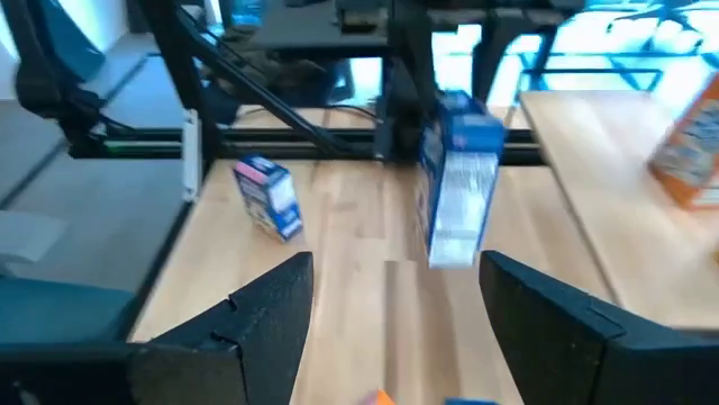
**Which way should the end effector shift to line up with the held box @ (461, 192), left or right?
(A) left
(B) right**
B

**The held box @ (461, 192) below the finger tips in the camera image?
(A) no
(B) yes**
A

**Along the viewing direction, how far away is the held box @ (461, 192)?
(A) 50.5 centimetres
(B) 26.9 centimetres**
B

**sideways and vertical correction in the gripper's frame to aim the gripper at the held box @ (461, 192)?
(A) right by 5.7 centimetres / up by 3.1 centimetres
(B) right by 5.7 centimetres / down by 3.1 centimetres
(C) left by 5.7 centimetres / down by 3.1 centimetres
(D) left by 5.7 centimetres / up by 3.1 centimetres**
B

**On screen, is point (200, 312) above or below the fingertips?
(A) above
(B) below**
B

